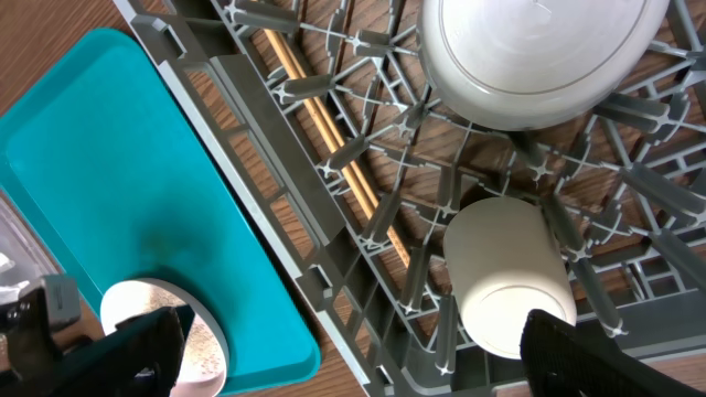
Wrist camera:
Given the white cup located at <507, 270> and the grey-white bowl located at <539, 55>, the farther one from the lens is the white cup.
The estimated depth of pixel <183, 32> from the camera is 0.236 m.
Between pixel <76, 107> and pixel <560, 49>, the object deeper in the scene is pixel <76, 107>.
